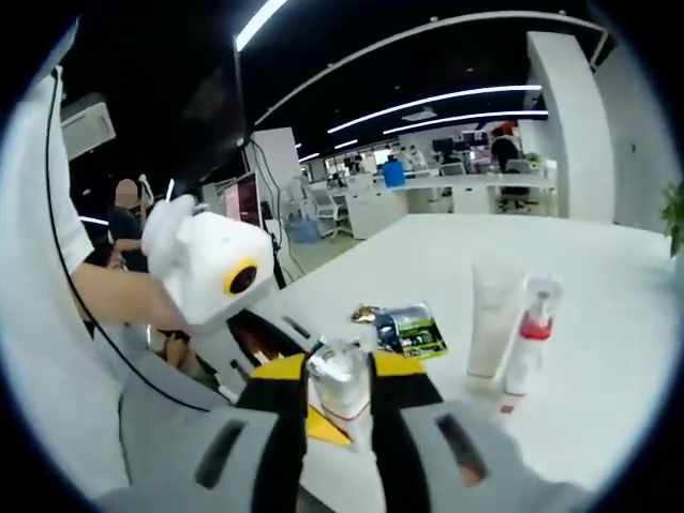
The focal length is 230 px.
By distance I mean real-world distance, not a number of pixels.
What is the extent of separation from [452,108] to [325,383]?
611.0 cm

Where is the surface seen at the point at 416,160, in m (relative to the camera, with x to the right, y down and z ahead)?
(1.677, -2.165, 4.533)

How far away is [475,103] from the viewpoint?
3773 millimetres

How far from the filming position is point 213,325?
0.122 metres

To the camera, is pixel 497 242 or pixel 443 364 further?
pixel 497 242

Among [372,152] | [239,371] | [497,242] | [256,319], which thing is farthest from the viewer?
[372,152]

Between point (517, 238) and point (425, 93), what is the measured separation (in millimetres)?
4480

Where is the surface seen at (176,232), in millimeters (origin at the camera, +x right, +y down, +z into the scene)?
(-89, -13, 97)

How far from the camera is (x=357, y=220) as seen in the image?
3.144m

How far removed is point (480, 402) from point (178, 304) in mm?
335

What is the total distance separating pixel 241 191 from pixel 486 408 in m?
0.833

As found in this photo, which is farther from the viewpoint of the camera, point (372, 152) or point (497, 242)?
point (372, 152)

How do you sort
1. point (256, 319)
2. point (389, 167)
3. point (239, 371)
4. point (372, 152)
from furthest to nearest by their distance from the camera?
1. point (372, 152)
2. point (389, 167)
3. point (256, 319)
4. point (239, 371)

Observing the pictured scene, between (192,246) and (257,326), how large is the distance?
0.086m

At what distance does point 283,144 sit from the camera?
4433 millimetres

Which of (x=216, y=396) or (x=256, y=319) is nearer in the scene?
(x=256, y=319)

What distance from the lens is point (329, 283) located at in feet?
2.132

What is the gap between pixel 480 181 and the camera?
201.9 cm

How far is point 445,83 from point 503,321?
4670 millimetres

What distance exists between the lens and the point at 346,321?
458 millimetres

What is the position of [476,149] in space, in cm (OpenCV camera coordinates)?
(285.0, -225.9, 373.9)

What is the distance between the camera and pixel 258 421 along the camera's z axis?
5.3cm

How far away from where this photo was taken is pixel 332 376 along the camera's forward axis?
107 millimetres
